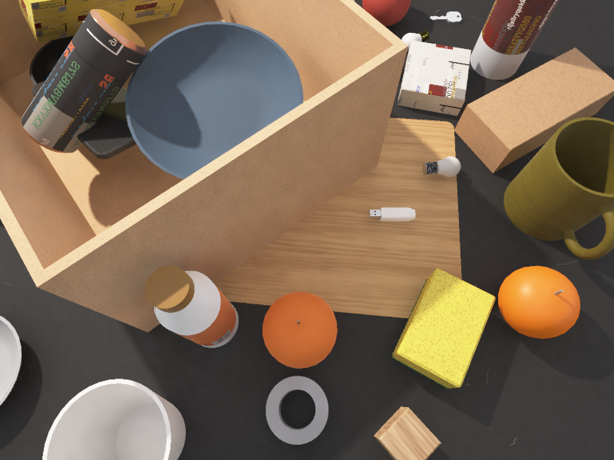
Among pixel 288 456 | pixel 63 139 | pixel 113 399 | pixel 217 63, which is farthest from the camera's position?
pixel 217 63

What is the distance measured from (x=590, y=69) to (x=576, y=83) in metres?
0.028

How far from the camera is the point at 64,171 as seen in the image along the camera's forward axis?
465mm

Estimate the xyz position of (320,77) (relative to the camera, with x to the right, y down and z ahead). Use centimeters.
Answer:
(1.4, -16.2, 43.0)

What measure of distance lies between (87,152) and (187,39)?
18.4 cm

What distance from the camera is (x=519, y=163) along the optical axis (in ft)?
1.510

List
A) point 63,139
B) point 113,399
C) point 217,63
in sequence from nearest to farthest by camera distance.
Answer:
point 113,399, point 63,139, point 217,63

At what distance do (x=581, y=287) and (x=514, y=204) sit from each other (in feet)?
0.339

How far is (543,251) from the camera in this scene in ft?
1.374

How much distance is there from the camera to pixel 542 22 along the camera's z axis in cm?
43.6

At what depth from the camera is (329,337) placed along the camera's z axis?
1.118 ft

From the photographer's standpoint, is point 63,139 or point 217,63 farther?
point 217,63

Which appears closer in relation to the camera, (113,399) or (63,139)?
(113,399)

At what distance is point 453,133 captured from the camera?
0.477 metres

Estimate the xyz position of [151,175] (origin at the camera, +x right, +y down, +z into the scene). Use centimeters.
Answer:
(-17.7, -6.2, 46.0)

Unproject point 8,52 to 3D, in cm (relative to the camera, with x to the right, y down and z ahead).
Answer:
(-36.7, -21.8, 49.7)

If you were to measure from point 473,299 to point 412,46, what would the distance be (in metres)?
0.317

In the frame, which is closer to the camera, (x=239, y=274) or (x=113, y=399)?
(x=113, y=399)

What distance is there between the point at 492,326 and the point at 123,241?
1.101 ft

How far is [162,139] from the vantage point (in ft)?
1.302

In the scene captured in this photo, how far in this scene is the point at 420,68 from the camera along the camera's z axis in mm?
481

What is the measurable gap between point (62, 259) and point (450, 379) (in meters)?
0.303

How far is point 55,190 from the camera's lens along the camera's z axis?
0.401 metres
